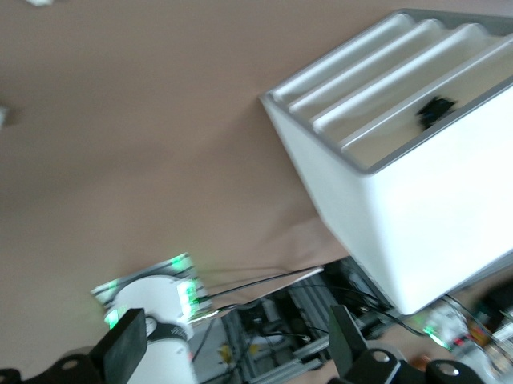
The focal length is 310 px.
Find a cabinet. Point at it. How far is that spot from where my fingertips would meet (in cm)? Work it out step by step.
Where the fingertips would meet: at (239, 312), depth ≈ 16.4 cm
Cabinet: at (417, 184), depth ≈ 32.4 cm
Ahead = object depth − fingertip depth = 32.4 − 16.4 = 16.0 cm
Right of the fingertips ≈ 17.6 cm
Down from the fingertips ≈ -7.4 cm
Straight-line distance = √(ahead² + right² + down²) = √(16.0² + 17.6² + (-7.4)²) = 24.9 cm
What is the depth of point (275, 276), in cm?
81.3
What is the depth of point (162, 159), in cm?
51.7
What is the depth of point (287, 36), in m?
0.48
